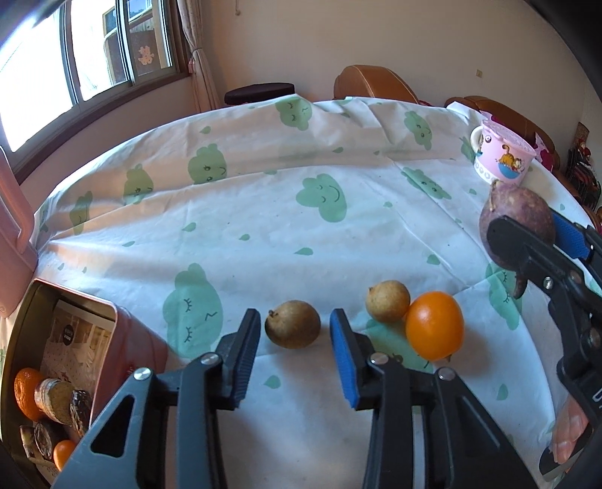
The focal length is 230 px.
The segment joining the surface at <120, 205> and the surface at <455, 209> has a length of 36.6 cm.
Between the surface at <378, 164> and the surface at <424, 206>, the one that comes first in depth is the surface at <424, 206>.
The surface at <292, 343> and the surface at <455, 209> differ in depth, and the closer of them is the surface at <292, 343>.
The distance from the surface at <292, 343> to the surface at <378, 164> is 22.3 cm.
